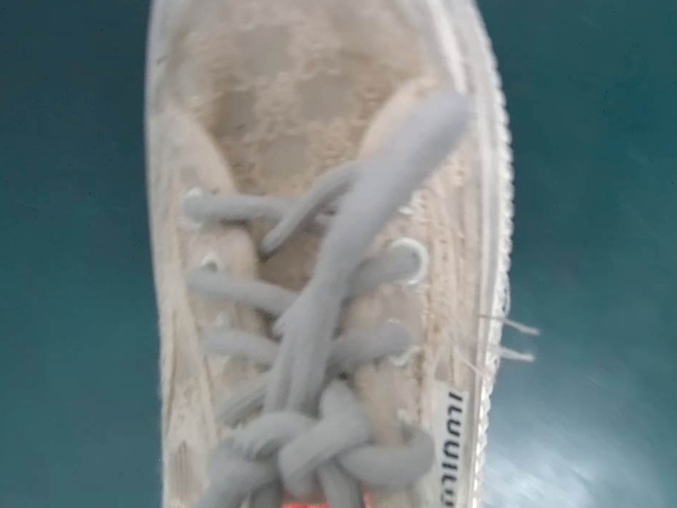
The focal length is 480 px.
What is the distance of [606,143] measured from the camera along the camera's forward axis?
15.9 cm

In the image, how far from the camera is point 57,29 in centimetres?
18.2

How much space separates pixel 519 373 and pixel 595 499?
5.4 centimetres

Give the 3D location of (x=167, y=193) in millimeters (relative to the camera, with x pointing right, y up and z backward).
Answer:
(-38, 13, -122)

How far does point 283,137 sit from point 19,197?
11.8 centimetres

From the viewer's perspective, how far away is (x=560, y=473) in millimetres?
163

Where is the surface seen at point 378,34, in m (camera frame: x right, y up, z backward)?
(0.010, 0.046, -0.114)

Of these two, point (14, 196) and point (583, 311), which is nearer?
point (583, 311)

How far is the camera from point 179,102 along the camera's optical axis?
0.123 meters

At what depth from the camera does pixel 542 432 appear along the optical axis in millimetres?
164

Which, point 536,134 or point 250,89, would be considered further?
point 536,134

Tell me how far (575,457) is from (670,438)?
0.036 m

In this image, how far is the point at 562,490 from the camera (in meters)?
0.163

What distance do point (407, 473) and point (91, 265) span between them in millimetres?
146

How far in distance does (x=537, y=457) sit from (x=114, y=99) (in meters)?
0.189

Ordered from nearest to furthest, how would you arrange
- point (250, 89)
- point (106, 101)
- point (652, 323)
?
1. point (250, 89)
2. point (652, 323)
3. point (106, 101)

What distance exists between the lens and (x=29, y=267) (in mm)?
186

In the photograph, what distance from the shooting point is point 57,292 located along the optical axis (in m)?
0.185

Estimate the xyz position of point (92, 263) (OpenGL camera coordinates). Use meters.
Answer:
(-0.083, -0.004, -0.183)

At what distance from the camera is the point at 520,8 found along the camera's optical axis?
0.162 meters

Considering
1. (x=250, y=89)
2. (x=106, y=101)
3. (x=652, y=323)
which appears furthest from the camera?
(x=106, y=101)

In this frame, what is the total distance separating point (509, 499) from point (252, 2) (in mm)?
168

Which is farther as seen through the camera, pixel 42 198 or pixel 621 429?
pixel 42 198
